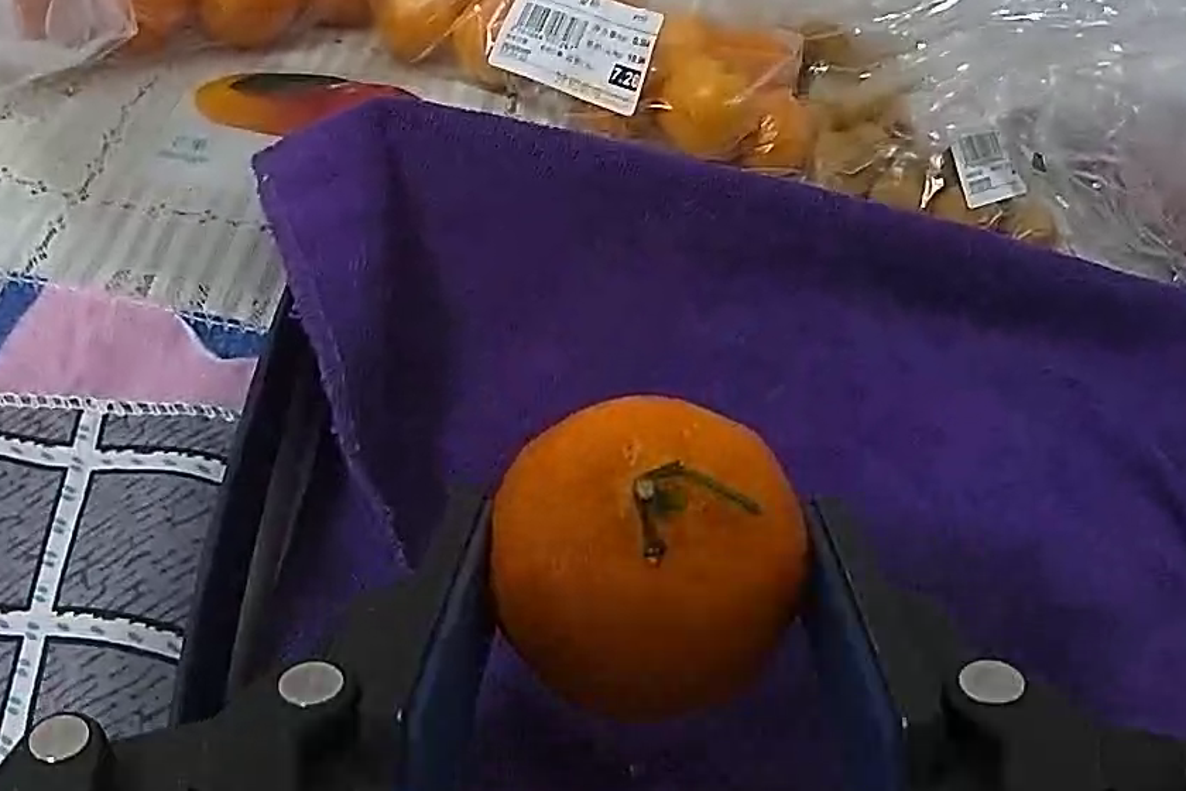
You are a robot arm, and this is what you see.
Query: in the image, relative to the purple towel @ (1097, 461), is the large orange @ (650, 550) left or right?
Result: left
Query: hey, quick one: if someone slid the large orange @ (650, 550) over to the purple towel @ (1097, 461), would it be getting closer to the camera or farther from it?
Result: farther
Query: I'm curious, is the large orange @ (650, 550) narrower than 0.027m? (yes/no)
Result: no
